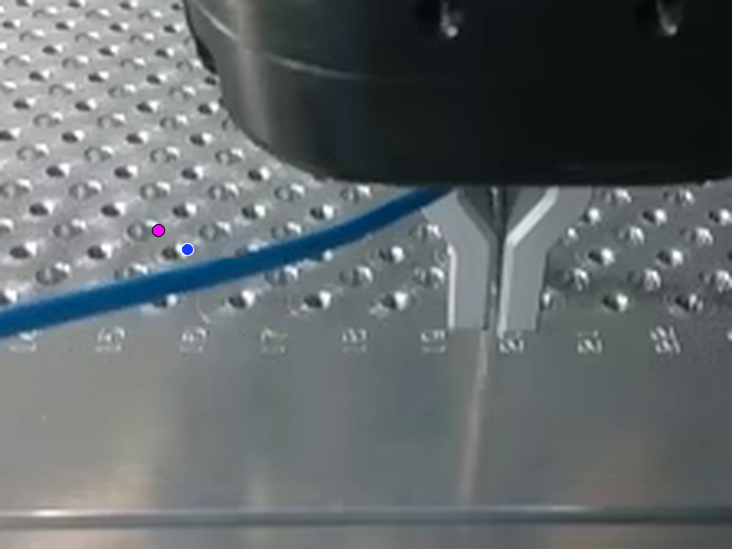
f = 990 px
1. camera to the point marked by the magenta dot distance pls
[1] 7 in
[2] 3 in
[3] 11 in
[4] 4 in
[3]
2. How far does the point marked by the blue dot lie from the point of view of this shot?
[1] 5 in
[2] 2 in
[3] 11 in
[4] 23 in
[3]
